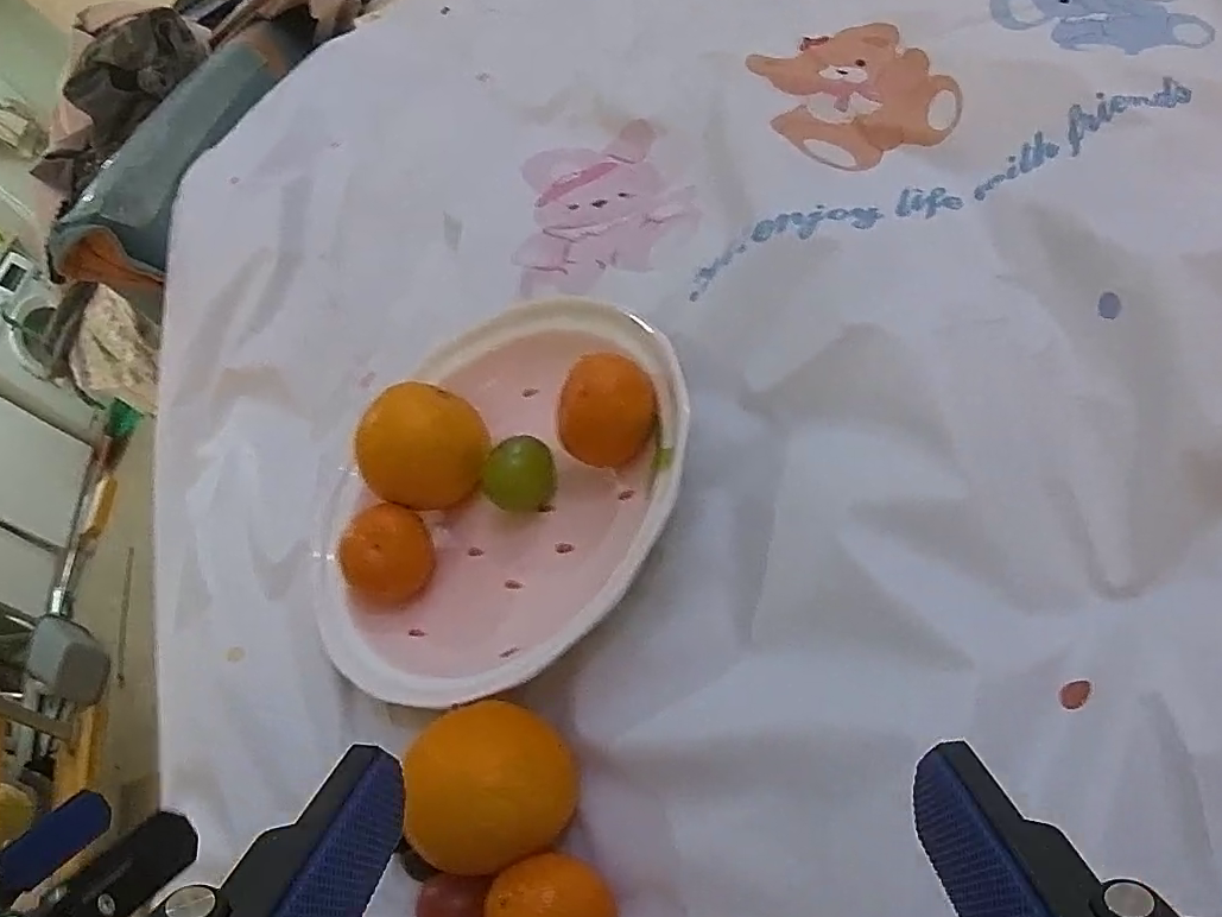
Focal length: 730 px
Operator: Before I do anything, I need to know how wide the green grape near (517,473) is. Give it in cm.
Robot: about 3.3 cm
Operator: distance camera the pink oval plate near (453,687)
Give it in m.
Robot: about 0.263 m
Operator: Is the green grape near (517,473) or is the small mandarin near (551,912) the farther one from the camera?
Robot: the green grape
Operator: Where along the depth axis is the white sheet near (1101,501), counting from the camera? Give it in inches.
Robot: about 7.9 in
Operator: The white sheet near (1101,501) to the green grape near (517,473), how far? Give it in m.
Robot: about 0.223 m
